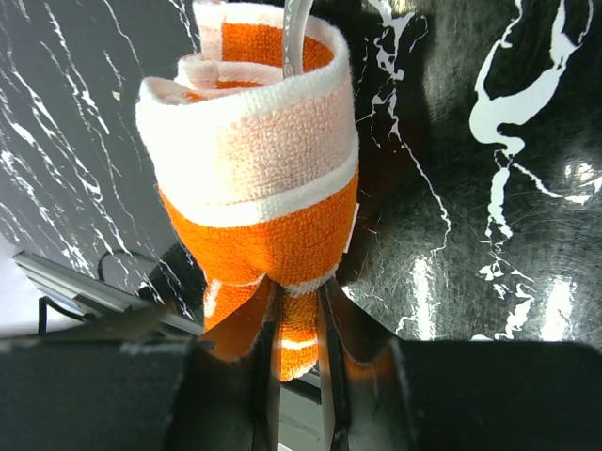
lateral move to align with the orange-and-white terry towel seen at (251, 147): 1.1 cm to the left.
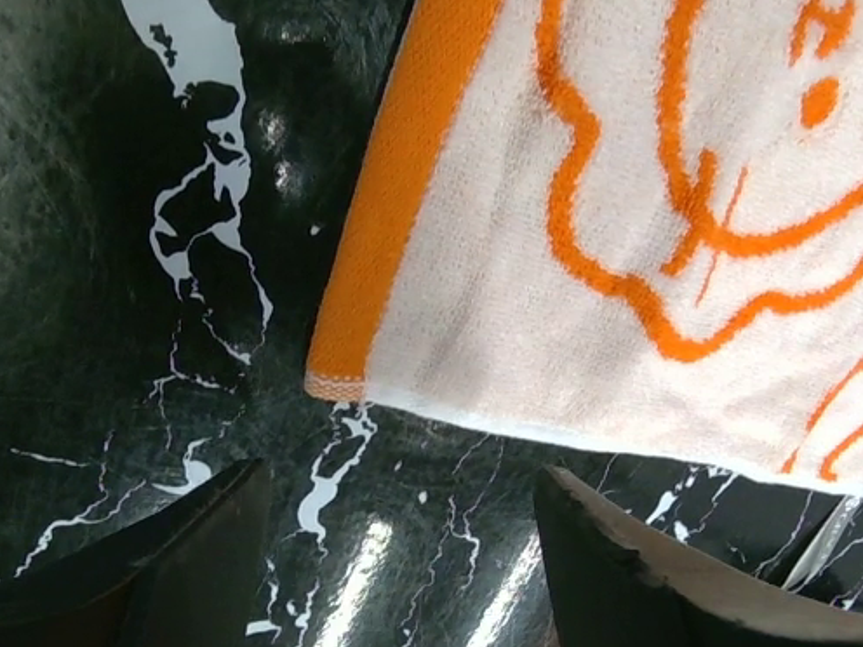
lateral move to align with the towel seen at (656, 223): 6.3 cm to the right.
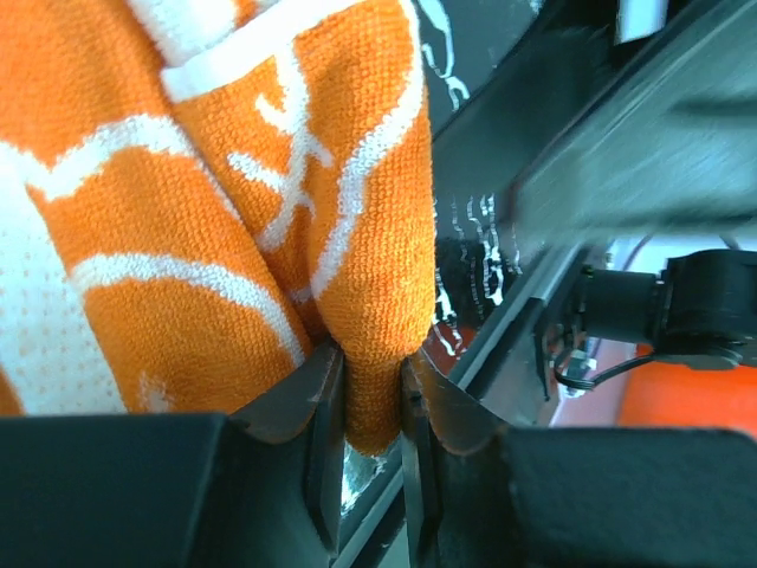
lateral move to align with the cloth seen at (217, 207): 4.0 cm to the left.
